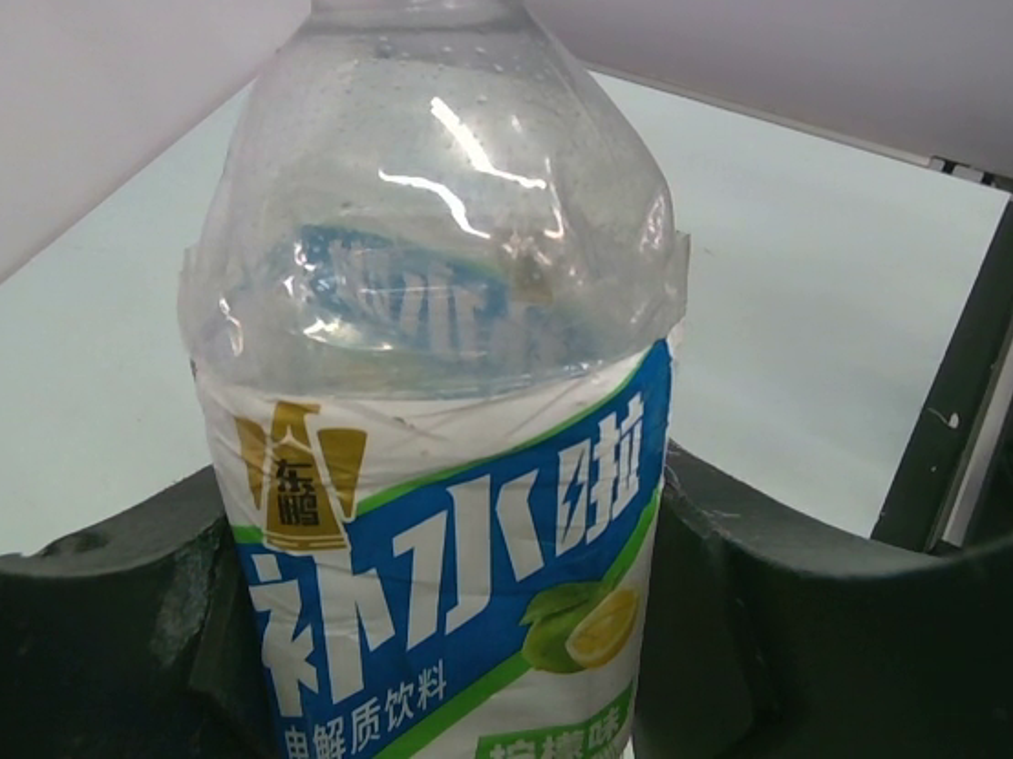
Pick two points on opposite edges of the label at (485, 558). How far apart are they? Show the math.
Physical span: about 4.9 cm
Edge pixels: (245, 574), (650, 548)
Span in pixels = sqrt((650 - 245)^2 + (574 - 548)^2) = 406 px
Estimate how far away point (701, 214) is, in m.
0.595
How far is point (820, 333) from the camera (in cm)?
51.3
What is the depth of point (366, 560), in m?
0.078
